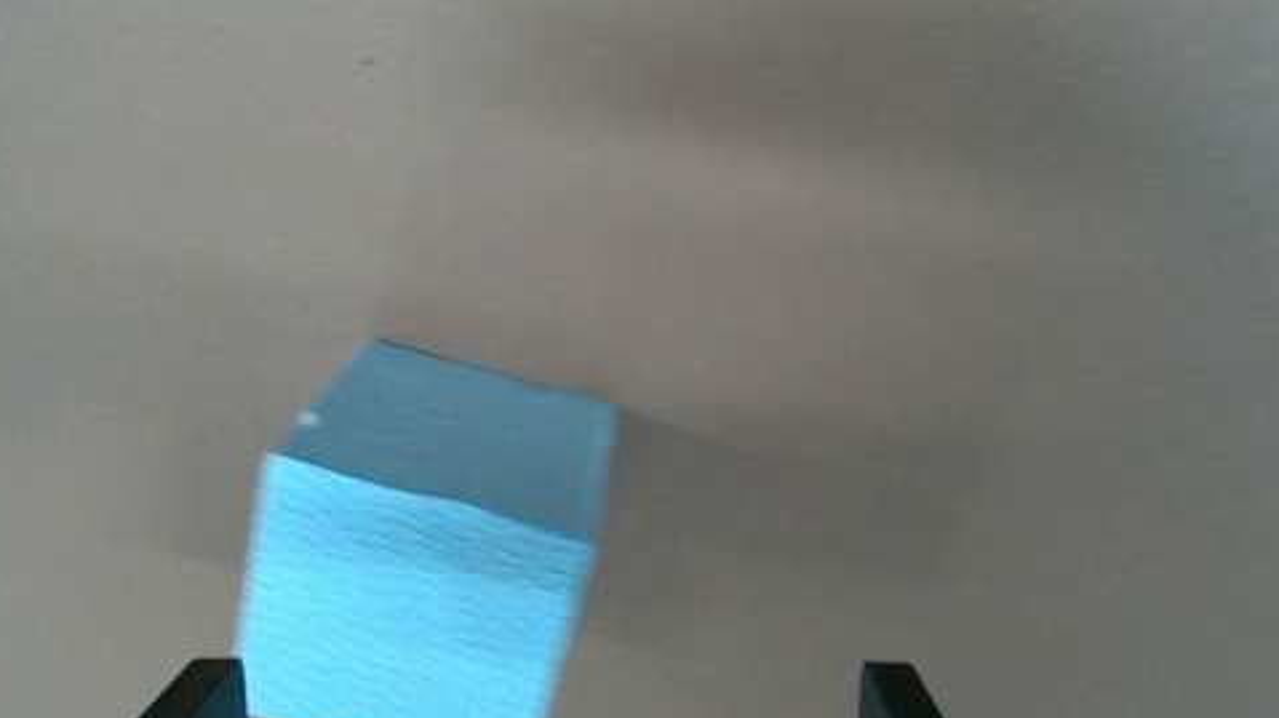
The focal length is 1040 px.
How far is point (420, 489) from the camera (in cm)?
18.1
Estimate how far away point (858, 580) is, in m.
0.249
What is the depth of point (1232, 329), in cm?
22.3
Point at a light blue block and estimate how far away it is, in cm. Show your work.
Pixel: (428, 564)
Edges: (255, 513), (580, 601)
Apparent size = √((580 - 255)² + (601 - 513)²) = 337 px
True size ≈ 6.0 cm
Depth = focal length × true size / apparent size = 1040 × 6.0 / 337 = 18.5 cm
